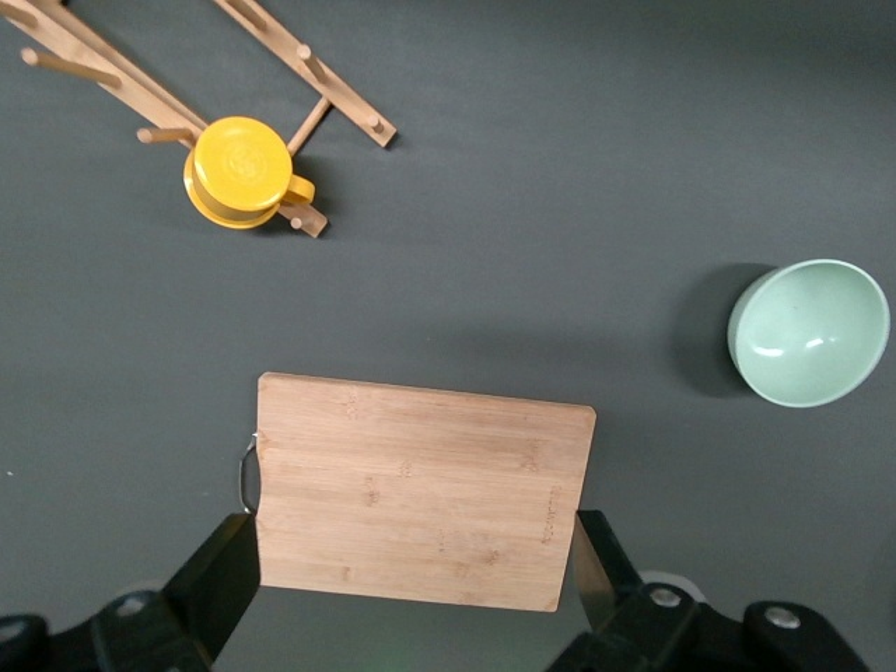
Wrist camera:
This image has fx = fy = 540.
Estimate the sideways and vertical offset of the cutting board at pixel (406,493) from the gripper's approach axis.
It's 1.5 inches left and 5.0 inches down.
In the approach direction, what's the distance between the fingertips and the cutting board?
Something like 15.0 inches.
